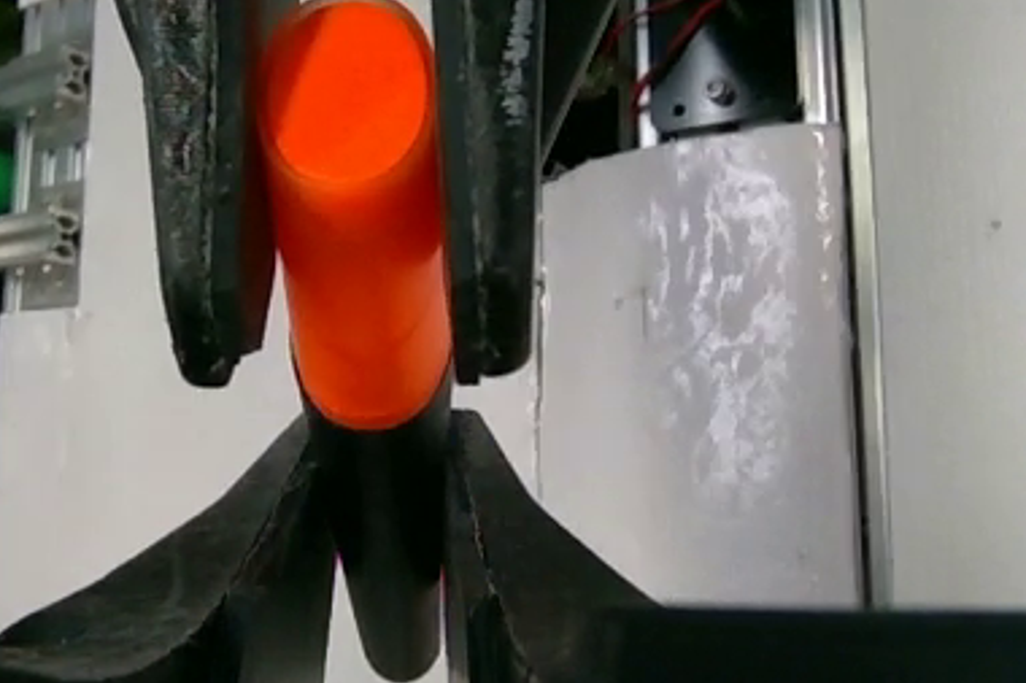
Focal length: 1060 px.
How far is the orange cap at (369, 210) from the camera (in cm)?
9.7
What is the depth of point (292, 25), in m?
0.094
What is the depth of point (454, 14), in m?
0.091
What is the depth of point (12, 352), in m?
0.763
